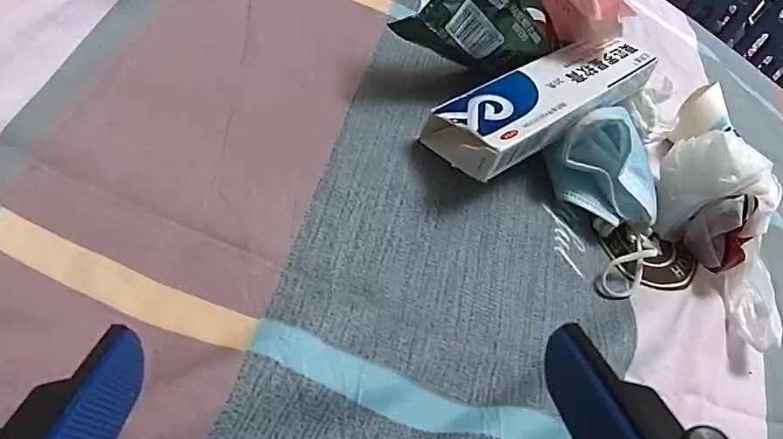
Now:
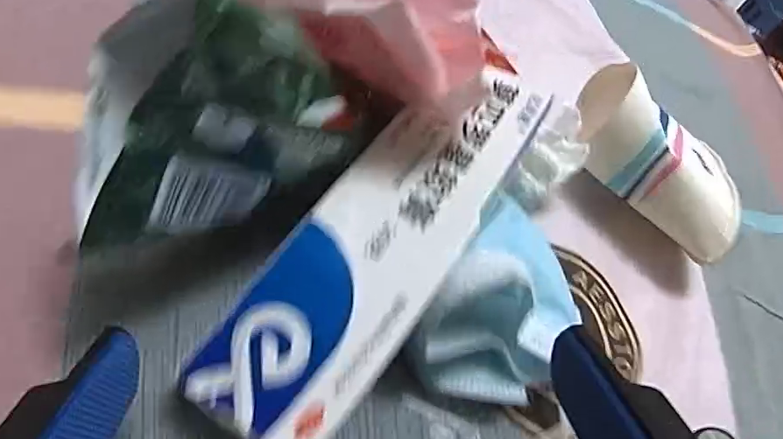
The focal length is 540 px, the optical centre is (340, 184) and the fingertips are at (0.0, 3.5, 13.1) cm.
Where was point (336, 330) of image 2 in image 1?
[527, 108]
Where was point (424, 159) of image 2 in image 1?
[581, 61]
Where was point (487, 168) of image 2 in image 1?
[614, 73]
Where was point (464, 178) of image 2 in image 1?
[601, 72]
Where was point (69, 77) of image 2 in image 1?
out of view
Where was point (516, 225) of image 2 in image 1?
[625, 117]
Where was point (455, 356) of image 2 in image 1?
[580, 170]
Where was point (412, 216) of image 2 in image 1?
[572, 78]
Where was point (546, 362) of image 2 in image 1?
[636, 207]
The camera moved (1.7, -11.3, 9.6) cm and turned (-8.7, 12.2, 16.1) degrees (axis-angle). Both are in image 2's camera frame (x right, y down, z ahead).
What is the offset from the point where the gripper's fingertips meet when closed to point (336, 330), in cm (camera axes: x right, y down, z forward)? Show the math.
Same point in image 1: (527, 108)
Lens distortion: small
Without the rotation = (527, 108) rotated by (8.7, -12.2, -16.1) degrees = (372, -5)
Disparity in y = -5 - 330 = -335 px
Pixels from centre = -5 - 184 = -189 px
Depth = (focal length * move down - pixels from centre * move ahead) / disparity = (540 * (-11.3) - (-189) * 9.6) / (-335) = (-6102 - (-1814.4)) / (-335) = -4287.6 / (-335) = 12.8 cm
Right of the camera = (x - centre x) * depth / focal length = (336 - 340) * 12.8 / 540 = -0.1 cm
Down from the camera = (y - centre y) * depth / focal length = (330 - 184) * 12.8 / 540 = 3.5 cm
Offset = (right, down, depth) - fingertips = (-0.1, 3.5, 12.8) - (0.0, 3.5, 13.1) = (-0.1, 0.0, -0.3) cm
Between the fingers? yes
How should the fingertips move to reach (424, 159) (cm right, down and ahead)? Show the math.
Same point in image 1: (581, 61)
Lens distortion: too large to triangulate
Depth by eye ~ 14.7 cm
Right of the camera = (x - centre x) * depth / focal length = (424 - 340) * 14.7 / 540 = 2.3 cm
Down from the camera = (y - centre y) * depth / focal length = (159 - 184) * 14.7 / 540 = -0.7 cm
Offset = (right, down, depth) - fingertips = (2.3, -0.7, 14.7) - (0.0, 3.5, 13.1) = (2.3, -4.2, 1.6) cm
Between the fingers? no
